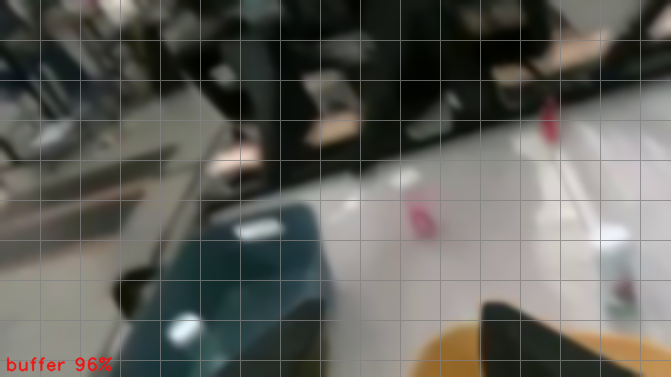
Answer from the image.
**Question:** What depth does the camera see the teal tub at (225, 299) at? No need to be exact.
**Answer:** 57 centimetres or so.

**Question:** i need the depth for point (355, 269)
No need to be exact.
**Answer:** 55 centimetres or so.

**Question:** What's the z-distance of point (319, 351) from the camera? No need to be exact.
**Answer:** 9 centimetres.

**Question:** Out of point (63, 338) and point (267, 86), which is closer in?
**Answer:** It looks like point (267, 86) is nearer.

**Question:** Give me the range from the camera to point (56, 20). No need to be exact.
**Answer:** It's roughly 428 centimetres from the lens.

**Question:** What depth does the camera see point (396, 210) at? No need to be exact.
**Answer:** 60 centimetres from the camera.

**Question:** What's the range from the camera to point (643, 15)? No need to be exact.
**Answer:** About 58 centimetres from the camera.

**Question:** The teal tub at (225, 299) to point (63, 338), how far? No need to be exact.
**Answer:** My estimate is 212 centimetres.

